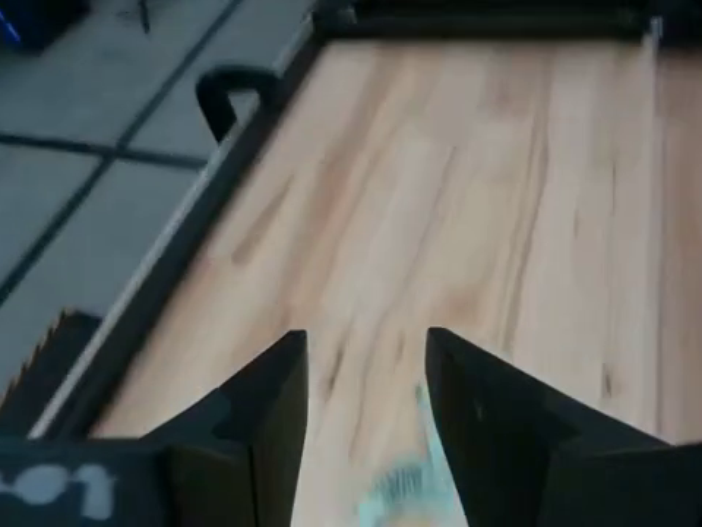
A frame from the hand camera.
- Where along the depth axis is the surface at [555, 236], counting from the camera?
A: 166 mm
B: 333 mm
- B
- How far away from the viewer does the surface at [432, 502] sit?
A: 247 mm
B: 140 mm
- A
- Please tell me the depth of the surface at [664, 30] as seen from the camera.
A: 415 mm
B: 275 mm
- A
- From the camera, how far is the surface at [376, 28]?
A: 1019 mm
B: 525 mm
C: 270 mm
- B
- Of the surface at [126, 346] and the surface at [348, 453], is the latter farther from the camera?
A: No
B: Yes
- A
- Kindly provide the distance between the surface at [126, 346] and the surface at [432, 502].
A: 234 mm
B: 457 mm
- A
